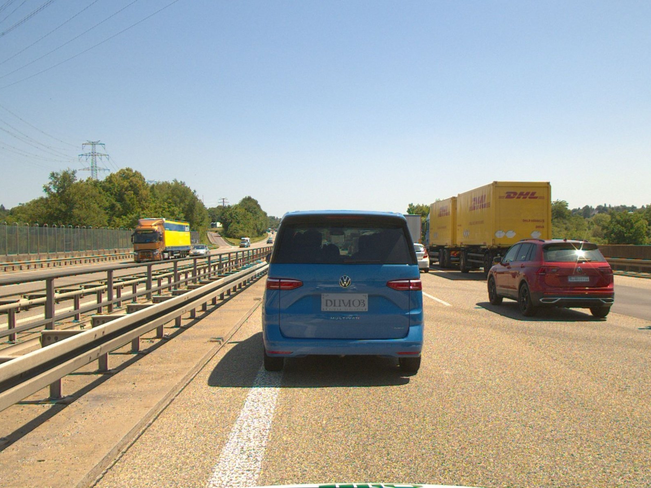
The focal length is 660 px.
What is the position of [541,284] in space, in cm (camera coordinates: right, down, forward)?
(450, 81, 1362)

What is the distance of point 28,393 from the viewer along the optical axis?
454cm

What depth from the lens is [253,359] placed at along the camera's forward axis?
28.6ft

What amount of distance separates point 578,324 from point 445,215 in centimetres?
2671

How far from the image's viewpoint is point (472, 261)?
3414cm

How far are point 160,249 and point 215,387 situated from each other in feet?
197

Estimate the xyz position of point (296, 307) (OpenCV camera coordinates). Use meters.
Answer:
(-0.32, 0.66, 7.20)

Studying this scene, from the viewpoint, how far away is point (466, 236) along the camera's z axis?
33.3 m

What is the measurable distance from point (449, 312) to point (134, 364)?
846 centimetres

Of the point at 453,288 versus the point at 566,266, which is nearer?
the point at 566,266

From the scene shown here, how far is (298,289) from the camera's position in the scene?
282 inches

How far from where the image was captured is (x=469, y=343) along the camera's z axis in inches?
399

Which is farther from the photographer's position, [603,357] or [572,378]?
[603,357]

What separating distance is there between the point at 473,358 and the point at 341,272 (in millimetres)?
2673

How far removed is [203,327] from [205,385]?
14.2 feet

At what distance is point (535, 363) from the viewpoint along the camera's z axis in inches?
332

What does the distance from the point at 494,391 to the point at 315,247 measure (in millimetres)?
2410

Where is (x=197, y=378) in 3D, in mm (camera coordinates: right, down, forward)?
(-1411, 1411, 7268)

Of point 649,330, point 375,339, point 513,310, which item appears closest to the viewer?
point 375,339

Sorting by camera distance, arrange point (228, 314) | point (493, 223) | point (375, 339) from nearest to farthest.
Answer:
point (375, 339) < point (228, 314) < point (493, 223)

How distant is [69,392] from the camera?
19.9 ft

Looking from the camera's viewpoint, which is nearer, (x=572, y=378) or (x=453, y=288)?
(x=572, y=378)

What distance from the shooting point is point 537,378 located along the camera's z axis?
7441 mm
